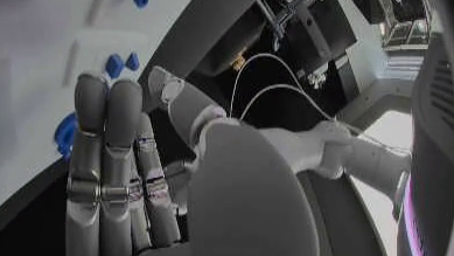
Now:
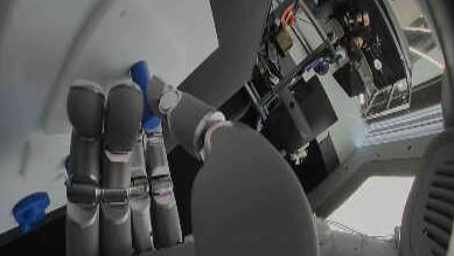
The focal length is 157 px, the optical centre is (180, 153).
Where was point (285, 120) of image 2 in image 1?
[303, 38]
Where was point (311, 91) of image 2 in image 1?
[328, 10]
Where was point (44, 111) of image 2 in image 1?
[94, 3]
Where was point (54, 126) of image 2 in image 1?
[101, 19]
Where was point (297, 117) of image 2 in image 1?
[315, 35]
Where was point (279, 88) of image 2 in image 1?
[295, 4]
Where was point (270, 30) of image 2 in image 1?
out of view
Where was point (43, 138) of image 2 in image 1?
[90, 35]
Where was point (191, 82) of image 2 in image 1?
out of view
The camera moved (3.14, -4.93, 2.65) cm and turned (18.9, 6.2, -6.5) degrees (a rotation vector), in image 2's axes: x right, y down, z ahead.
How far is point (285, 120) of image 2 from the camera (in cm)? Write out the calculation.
In image 1: (303, 38)
Lens distortion: too large to triangulate
Estimated depth: about 95.5 cm
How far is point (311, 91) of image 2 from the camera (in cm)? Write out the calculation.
In image 1: (328, 10)
Lens distortion: too large to triangulate
Estimated depth: about 80.9 cm
